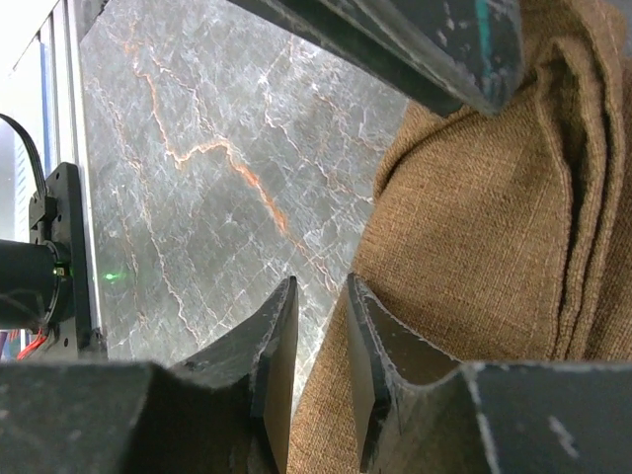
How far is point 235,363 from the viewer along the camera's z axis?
0.076m

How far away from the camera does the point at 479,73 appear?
0.090 meters

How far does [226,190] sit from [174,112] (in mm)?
85

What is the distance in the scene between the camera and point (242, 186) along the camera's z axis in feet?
0.755

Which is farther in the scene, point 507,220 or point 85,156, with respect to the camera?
point 85,156

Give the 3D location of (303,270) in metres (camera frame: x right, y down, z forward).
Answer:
(-0.005, 0.015, 0.196)

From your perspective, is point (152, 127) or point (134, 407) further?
point (152, 127)

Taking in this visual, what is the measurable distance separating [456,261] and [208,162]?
16.5 centimetres

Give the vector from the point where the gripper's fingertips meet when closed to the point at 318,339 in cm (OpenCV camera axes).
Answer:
(-0.1, 2.7, 3.5)

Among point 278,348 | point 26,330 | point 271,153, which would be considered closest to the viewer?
point 278,348

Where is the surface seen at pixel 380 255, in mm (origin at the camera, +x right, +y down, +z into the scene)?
(23, 6, 151)

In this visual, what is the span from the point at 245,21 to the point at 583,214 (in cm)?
21.7

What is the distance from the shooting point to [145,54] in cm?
32.0

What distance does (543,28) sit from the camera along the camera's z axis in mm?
115

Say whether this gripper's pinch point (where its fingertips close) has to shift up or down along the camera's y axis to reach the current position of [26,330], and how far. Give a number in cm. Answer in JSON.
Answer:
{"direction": "down", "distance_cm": 5.2}

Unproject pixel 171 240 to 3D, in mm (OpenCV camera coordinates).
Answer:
(-88, 2, 261)

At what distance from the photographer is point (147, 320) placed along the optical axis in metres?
0.263

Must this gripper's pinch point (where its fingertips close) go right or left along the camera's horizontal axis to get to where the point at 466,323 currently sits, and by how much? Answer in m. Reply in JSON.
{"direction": "right", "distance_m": 0.046}

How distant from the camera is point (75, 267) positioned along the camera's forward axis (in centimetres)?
31.3

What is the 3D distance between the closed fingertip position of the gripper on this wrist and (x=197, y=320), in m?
0.112

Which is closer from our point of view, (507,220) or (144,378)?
(144,378)

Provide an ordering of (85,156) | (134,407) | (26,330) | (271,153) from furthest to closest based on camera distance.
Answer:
(85,156), (26,330), (271,153), (134,407)

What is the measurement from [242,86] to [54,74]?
28.7 centimetres

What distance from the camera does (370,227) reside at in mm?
156

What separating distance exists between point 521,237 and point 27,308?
1.017 ft

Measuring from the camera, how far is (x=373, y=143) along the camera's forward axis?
183mm

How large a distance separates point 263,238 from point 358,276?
0.241ft
